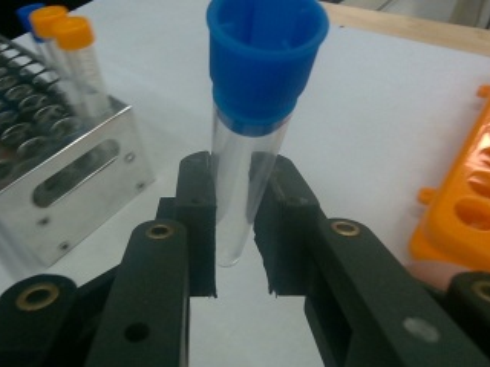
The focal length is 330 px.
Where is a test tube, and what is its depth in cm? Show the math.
Location: (72, 31)
Opposite edges: (68, 72), (97, 62)
Apparent size = √((97 - 68)² + (72 - 62)²) = 31 px
True size ≈ 1.8 cm
Distance from the camera = focal length · true size / apparent size = 330 · 1.8 / 31 = 19.2 cm
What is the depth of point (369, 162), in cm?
25.6
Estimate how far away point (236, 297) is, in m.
0.20
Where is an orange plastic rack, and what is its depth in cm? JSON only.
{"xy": [473, 233], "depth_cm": 15.6}
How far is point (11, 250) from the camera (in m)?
0.24
